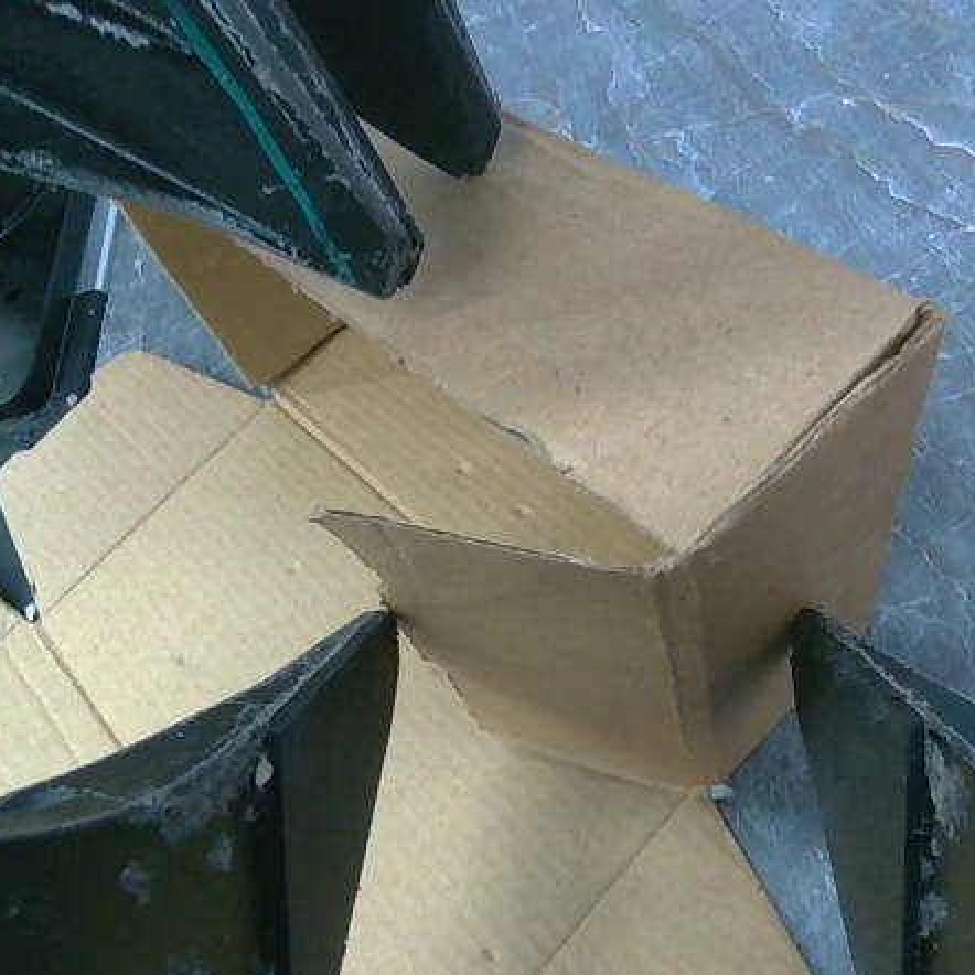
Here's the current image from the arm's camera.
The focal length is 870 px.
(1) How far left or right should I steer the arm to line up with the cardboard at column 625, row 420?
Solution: 0.2 inches right
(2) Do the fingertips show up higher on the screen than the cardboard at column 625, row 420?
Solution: No
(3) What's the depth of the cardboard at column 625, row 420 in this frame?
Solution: About 4.6 inches
